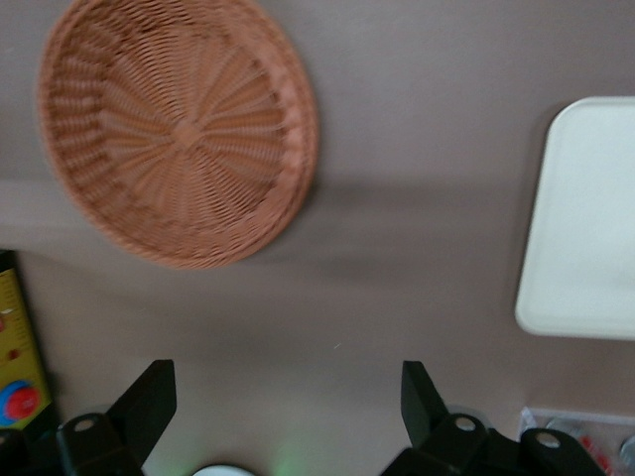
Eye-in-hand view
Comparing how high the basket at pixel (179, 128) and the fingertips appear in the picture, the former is higher.
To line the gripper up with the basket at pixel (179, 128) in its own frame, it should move 14.4 cm left and 13.5 cm up.
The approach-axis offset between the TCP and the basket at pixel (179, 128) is 29.3 cm.
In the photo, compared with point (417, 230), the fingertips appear lower.
